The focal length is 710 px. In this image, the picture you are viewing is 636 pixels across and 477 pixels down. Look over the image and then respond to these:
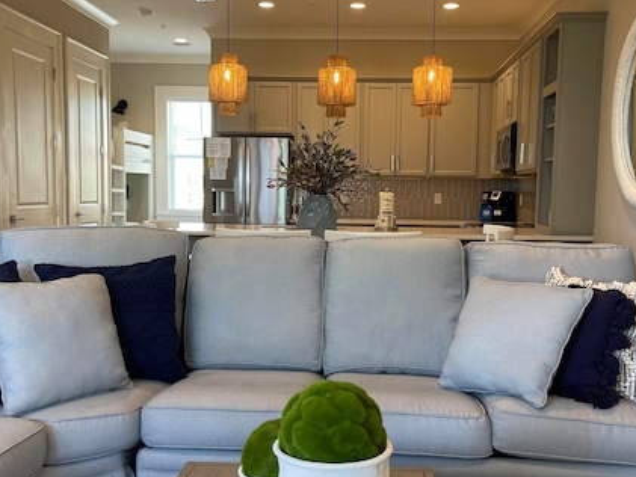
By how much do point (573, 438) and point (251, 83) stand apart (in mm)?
5917

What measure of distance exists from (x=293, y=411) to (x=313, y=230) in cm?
311

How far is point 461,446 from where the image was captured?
6.99ft

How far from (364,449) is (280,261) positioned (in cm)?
183

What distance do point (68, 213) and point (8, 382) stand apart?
4.46 m

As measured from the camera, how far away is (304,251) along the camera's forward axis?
2.83m

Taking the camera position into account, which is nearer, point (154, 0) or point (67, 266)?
point (67, 266)

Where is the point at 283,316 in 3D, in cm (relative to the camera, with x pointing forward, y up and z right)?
(274, -30, -13)

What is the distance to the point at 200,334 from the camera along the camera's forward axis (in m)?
2.75

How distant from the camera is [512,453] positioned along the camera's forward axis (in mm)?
2142

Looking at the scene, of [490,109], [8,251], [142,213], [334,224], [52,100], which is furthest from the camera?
[142,213]

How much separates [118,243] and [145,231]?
128mm

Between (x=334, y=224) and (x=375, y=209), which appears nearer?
(x=334, y=224)

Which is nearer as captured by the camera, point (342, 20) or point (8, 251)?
point (8, 251)

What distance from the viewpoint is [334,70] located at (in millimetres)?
4990

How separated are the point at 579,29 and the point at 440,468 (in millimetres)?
3533

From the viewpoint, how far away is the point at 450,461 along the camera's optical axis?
2.16m

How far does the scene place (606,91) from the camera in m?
4.61

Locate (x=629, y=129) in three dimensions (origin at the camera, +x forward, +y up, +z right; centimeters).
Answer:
(408, 63, 181)

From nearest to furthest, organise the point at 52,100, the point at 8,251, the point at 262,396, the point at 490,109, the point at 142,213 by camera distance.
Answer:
1. the point at 262,396
2. the point at 8,251
3. the point at 52,100
4. the point at 490,109
5. the point at 142,213

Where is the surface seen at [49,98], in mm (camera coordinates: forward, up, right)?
(5897, 1140, -2198)

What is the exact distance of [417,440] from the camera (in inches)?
84.3

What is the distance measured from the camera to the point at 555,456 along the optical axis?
6.96ft
